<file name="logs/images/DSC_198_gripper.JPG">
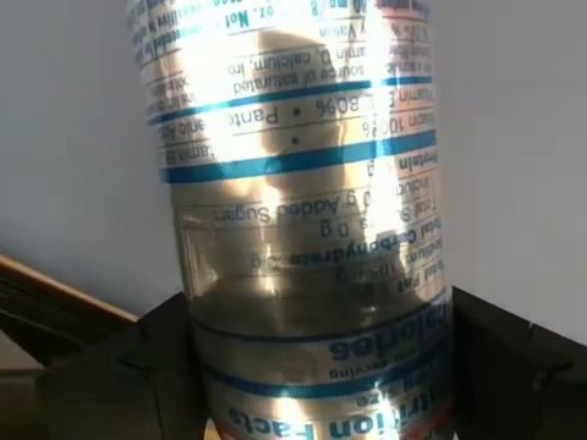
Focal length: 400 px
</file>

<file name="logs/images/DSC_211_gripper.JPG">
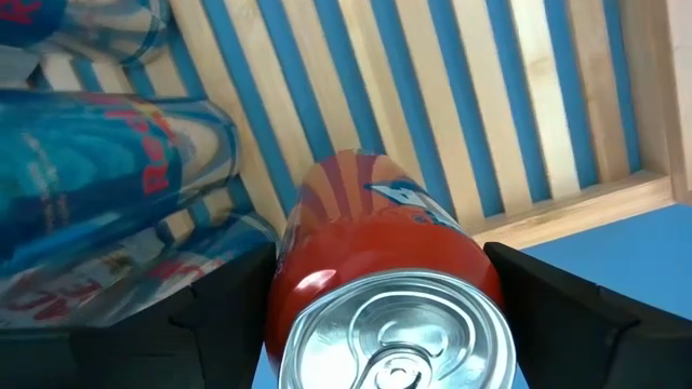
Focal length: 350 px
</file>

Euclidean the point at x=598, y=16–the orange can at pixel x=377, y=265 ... 19 centimetres.
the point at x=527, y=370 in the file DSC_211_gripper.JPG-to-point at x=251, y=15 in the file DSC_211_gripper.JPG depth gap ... 10 centimetres.
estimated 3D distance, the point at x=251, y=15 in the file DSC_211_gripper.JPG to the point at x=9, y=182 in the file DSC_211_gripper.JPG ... 15 centimetres.
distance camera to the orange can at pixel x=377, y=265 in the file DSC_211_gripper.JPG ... 7 centimetres.
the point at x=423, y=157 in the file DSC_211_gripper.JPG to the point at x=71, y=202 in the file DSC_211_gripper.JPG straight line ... 16 centimetres.
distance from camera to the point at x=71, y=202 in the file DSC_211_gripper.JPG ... 9 centimetres.
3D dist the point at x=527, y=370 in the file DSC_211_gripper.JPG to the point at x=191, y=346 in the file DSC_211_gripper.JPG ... 8 centimetres.
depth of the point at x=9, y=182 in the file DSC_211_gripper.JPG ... 7 centimetres.
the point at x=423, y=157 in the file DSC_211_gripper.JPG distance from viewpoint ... 20 centimetres.
